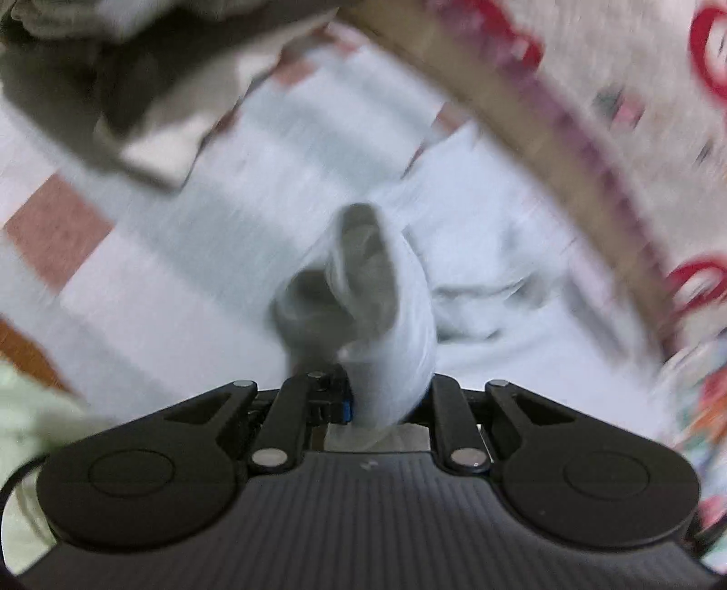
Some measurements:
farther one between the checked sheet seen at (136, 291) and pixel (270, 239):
pixel (270, 239)
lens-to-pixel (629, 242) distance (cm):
47.7
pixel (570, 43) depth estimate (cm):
31.3
